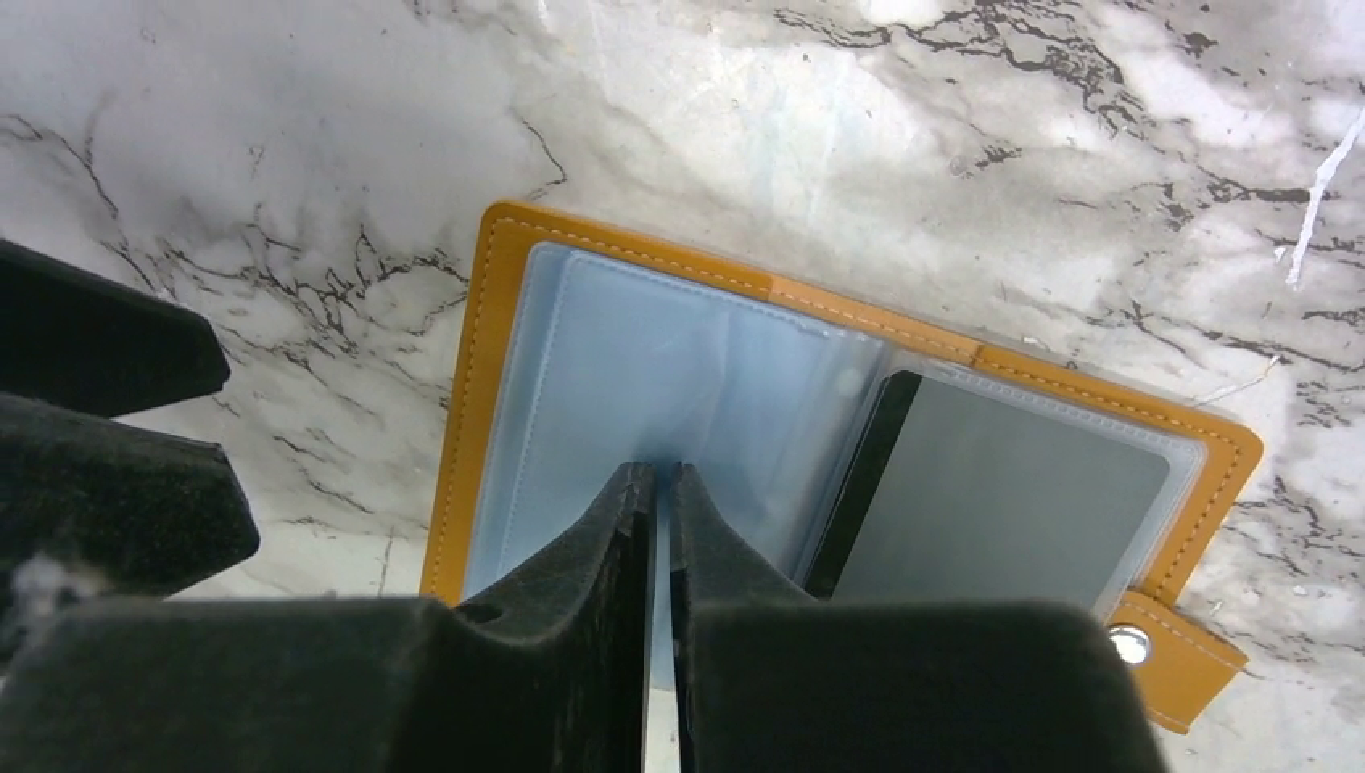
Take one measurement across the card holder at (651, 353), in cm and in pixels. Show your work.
Real span ~ 16.5 cm
Edge pixels: (452, 396), (1213, 531)
Span in pixels = sqrt((1213 - 452)**2 + (531 - 396)**2) = 773 px
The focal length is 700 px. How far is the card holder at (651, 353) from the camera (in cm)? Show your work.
Depth = focal length * real span / span in pixels = 700 * 16.5 / 773 = 14.9 cm
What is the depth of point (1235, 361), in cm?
13.4
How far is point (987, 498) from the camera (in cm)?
14.5
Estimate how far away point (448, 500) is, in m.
0.167
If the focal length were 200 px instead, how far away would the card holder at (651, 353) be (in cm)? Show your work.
Depth = focal length * real span / span in pixels = 200 * 16.5 / 773 = 4.3 cm
